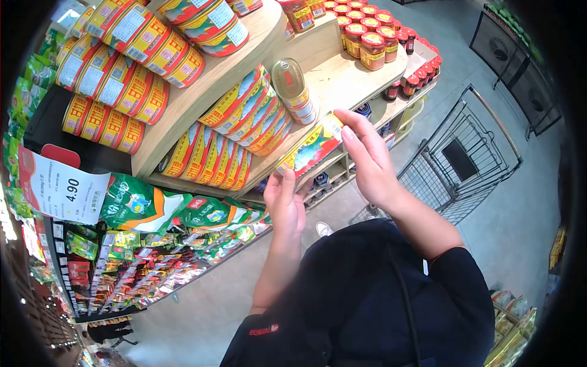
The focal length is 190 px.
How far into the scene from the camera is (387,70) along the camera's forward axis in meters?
0.431

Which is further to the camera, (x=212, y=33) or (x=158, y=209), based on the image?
(x=158, y=209)

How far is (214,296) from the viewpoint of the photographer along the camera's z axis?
1817mm

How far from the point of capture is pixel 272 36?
0.202 metres

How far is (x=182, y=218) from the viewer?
434 mm

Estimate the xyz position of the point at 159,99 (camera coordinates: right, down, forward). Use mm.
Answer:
(-199, -139, 223)

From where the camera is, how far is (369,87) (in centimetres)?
44.5

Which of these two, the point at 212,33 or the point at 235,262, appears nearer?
the point at 212,33

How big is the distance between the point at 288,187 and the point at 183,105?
20.9 centimetres

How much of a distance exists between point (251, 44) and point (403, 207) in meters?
0.304

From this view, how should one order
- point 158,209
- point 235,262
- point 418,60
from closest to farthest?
1. point 158,209
2. point 418,60
3. point 235,262

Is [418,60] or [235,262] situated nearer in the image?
[418,60]

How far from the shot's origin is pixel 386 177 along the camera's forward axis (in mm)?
205

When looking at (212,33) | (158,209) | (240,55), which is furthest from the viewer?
(158,209)

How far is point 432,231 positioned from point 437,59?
915 millimetres

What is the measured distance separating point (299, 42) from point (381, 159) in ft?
1.362

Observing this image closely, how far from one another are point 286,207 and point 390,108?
0.720 meters

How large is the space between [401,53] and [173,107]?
66.9 cm

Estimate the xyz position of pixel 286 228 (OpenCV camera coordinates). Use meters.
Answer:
(0.001, 0.071, 0.325)

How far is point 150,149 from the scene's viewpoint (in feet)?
0.770

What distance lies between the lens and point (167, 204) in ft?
1.018

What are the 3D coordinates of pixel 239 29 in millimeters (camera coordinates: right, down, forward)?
(-62, -213, 178)

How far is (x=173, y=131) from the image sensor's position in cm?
23.2
